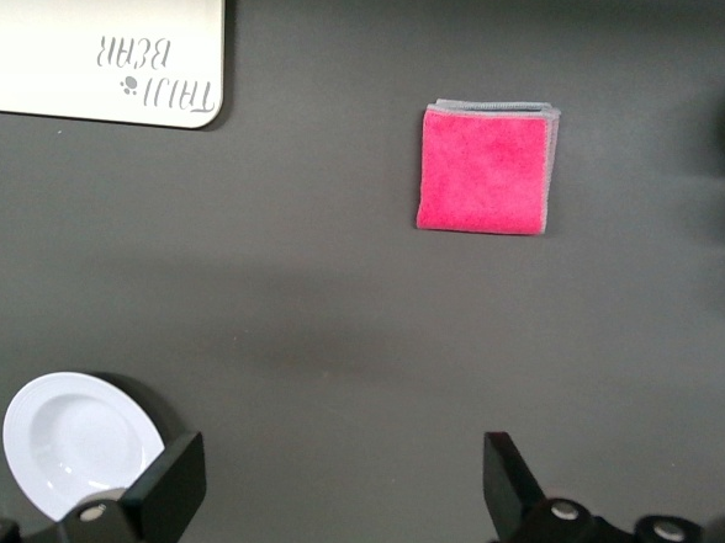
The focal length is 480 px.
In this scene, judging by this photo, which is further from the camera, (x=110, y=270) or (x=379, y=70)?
(x=110, y=270)

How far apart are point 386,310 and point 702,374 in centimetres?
32.3

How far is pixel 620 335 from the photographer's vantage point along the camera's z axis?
47.5 centimetres

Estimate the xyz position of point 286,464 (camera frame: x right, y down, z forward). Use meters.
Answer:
(-0.092, 0.234, 0.572)

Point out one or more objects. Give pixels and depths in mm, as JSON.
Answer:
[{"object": "plate", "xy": [79, 441], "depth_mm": 606}]

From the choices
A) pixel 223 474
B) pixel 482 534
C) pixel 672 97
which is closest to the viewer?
pixel 672 97

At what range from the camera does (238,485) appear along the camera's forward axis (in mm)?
590

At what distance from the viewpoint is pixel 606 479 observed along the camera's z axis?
508 mm

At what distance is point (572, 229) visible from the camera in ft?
1.515

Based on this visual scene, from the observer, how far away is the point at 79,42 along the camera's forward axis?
1.661 feet

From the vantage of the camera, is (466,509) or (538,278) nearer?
(538,278)

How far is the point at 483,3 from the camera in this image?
1.426 feet

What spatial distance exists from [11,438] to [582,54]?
78.0cm

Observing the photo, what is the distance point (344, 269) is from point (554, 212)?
0.217 m

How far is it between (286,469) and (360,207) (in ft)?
1.081

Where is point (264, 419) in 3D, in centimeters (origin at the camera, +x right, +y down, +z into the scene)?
(-11.6, 17.6, 56.4)

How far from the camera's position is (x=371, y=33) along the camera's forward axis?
456mm

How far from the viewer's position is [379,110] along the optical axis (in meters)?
0.470
